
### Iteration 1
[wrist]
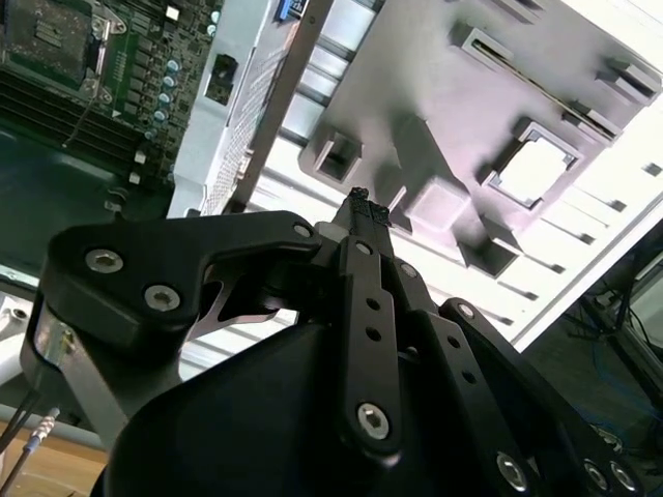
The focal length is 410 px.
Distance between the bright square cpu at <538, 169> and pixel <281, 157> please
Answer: 21.7 centimeters.

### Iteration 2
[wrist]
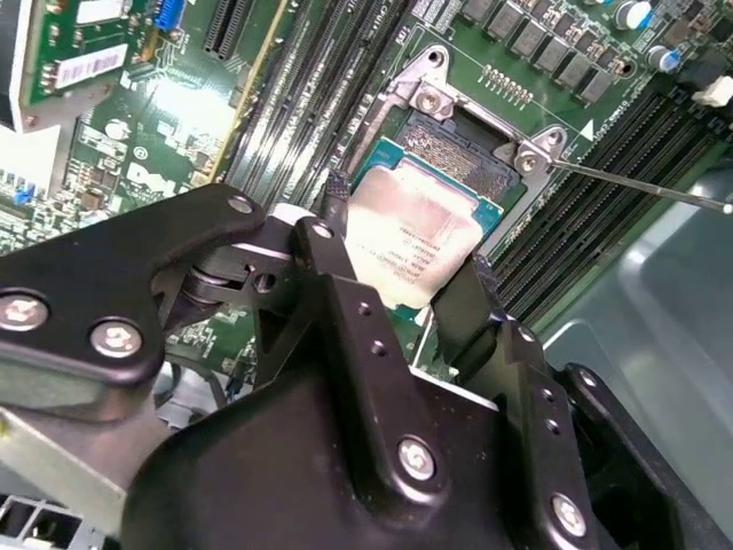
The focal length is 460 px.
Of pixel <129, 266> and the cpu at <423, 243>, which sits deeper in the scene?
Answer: The cpu at <423, 243>.
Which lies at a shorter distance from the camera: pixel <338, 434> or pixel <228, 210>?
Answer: Pixel <338, 434>.
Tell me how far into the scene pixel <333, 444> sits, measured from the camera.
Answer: 6.6 centimeters.
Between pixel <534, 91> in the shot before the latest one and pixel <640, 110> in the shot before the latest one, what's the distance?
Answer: 8.9 centimeters.

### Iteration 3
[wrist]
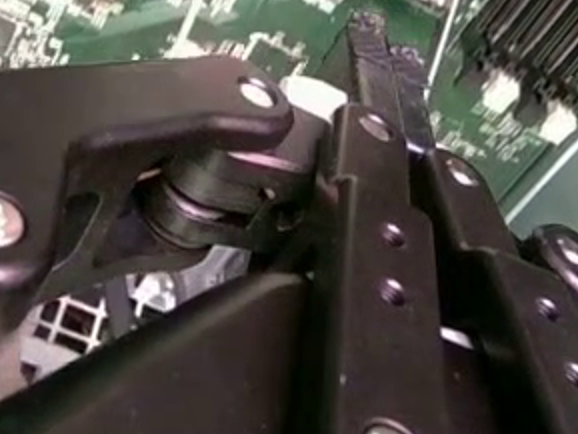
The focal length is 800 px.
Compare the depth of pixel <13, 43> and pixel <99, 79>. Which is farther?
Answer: Pixel <13, 43>.
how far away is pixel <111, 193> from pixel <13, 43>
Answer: 14.6 centimeters.
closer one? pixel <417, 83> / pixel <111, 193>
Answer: Pixel <111, 193>.
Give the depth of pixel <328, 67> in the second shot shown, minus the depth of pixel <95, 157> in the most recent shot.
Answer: 7.1 centimeters.
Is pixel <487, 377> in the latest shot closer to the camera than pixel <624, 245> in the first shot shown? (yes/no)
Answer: Yes.

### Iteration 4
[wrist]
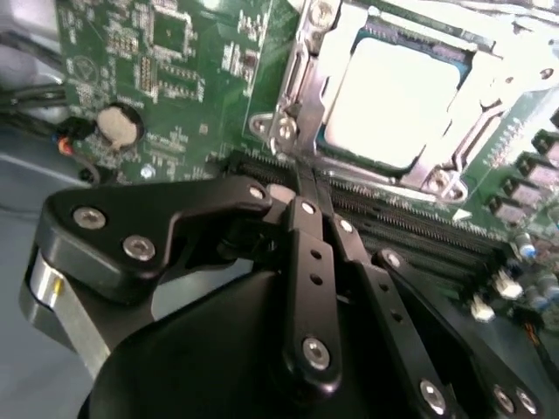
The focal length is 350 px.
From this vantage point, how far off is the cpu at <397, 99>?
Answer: 13.0 centimeters.
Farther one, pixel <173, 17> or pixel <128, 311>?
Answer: Pixel <173, 17>.
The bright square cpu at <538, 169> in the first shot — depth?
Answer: 33.7 centimeters.
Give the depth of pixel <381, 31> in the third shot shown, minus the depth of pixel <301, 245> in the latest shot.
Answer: 6.9 centimeters.
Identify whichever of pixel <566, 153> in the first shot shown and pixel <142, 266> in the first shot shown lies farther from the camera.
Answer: Pixel <566, 153> in the first shot shown.
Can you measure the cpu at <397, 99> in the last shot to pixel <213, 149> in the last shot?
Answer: 8.7 centimeters.
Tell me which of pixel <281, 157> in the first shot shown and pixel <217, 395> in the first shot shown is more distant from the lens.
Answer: Pixel <281, 157> in the first shot shown.
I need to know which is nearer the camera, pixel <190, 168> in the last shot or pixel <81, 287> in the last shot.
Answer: Pixel <81, 287> in the last shot.
